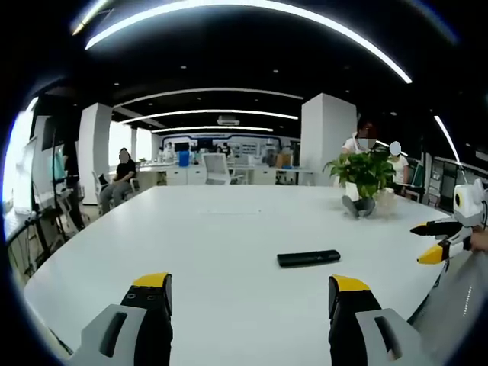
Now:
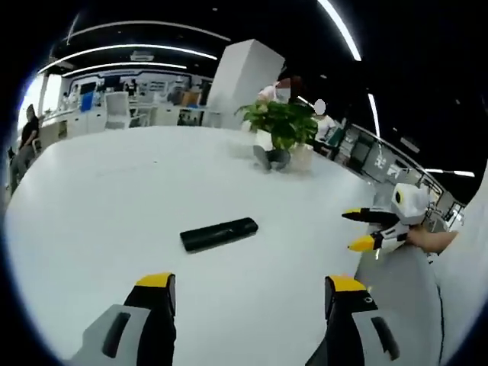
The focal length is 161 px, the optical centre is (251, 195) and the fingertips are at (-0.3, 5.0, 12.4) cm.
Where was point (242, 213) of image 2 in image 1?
[329, 247]
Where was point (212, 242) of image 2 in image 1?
[302, 263]
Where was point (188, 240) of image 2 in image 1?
[283, 260]
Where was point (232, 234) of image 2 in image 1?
[319, 260]
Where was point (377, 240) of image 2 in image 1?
[444, 247]
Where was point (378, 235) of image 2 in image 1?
[445, 242]
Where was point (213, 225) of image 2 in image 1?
[304, 252]
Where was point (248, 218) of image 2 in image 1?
[334, 250]
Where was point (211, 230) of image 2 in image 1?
[303, 255]
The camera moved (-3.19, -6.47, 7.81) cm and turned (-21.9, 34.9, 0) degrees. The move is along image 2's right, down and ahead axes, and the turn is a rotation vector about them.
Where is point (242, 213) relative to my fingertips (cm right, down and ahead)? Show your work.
In image 1: (329, 247)
Lens distortion: too large to triangulate
Estimated depth ≈ 36.1 cm
Right of the camera ≈ -2.2 cm
Down from the camera ≈ 4.2 cm
Offset = (right, down, depth) − fingertips = (-2.2, 4.2, 36.1) − (-0.3, 5.0, 12.4) = (-1.9, -0.8, 23.7) cm
Would the fingertips close on that exact spot? no
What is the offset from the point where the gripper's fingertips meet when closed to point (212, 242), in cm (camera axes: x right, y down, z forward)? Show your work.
In image 1: (302, 263)
Lens distortion: too large to triangulate
Estimated depth ≈ 26.0 cm
Right of the camera ≈ -6.7 cm
Down from the camera ≈ 8.0 cm
Offset = (right, down, depth) − fingertips = (-6.7, 8.0, 26.0) − (-0.3, 5.0, 12.4) = (-6.4, 3.0, 13.6) cm
Would the fingertips close on that exact spot? no
